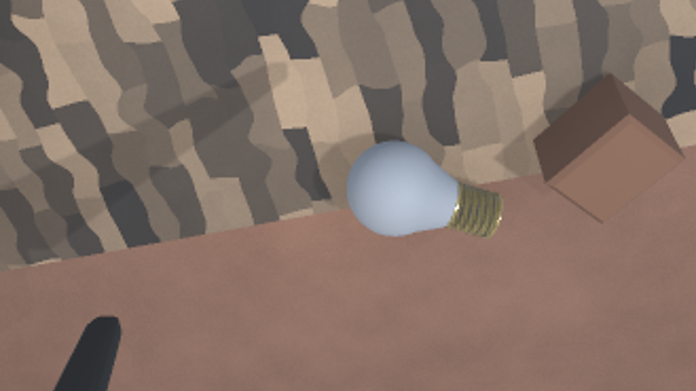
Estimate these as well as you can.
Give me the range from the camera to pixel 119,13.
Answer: 22.4 centimeters
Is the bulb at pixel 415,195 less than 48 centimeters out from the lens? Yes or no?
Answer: Yes
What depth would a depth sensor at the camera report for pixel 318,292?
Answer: 29.0 centimeters
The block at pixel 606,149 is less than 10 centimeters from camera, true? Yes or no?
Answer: No
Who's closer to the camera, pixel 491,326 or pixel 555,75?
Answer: Pixel 555,75
